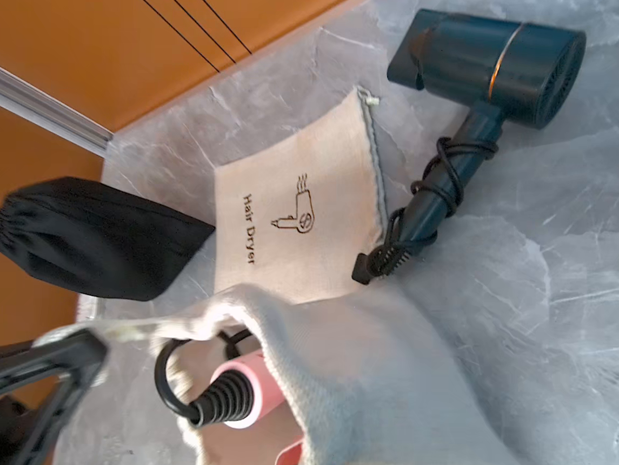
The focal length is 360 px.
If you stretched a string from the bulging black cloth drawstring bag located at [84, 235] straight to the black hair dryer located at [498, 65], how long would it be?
approx. 17.1 inches
